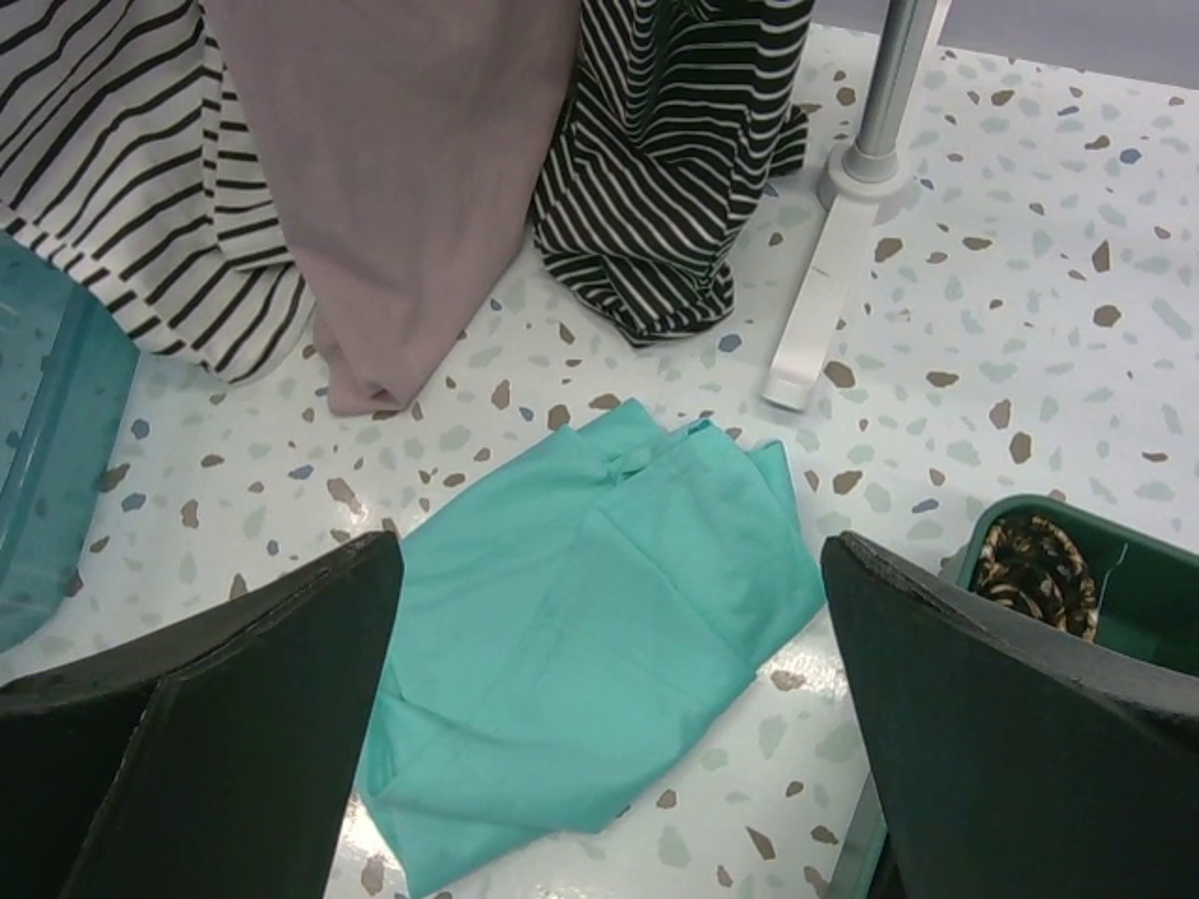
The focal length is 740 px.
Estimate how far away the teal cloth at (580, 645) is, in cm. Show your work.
True size ≈ 18.8 cm
Edges: (477, 485), (662, 772)
Size in pixels = √((662 − 477)² + (772 − 485)²) = 341 px
Depth = focal length × true size / size in pixels = 740 × 18.8 / 341 = 40.8 cm
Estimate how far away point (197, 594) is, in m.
0.435
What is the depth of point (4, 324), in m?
0.519
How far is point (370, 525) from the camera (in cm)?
44.3
